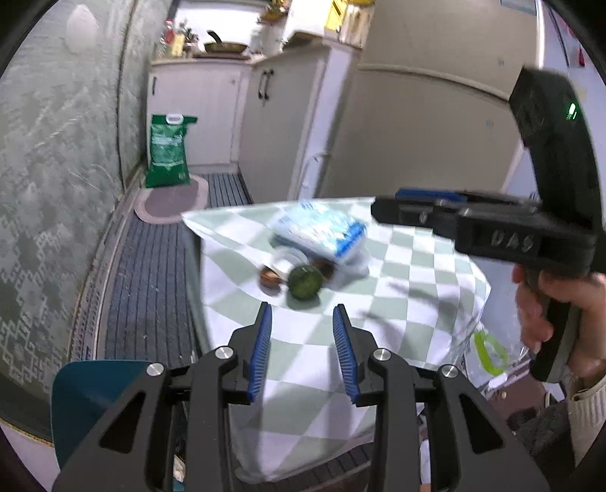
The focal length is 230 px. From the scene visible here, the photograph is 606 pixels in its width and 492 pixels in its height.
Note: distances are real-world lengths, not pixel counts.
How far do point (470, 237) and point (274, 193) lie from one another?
727mm

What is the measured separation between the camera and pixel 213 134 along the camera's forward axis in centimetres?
117.4

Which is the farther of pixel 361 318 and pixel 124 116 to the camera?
pixel 124 116

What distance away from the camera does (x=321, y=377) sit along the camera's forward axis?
0.111 meters

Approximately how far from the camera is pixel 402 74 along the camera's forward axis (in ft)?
0.953

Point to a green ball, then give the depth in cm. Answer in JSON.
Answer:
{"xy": [303, 281], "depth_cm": 15.8}

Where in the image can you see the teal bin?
(90,401)

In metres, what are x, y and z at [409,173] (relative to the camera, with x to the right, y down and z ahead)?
(0.176, -0.126, 0.333)

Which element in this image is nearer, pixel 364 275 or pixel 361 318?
pixel 361 318

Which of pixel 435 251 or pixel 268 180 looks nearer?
pixel 435 251

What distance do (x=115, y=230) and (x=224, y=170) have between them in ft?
2.758

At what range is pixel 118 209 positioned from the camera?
700 mm

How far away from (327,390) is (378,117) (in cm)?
44.2

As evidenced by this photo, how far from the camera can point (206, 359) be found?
0.072 meters

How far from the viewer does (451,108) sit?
0.231m

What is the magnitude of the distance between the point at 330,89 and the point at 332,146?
151 millimetres

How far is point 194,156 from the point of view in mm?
1212

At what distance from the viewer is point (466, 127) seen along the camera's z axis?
0.723ft

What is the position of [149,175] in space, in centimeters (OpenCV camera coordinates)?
(-83.5, -41.9, 103.5)
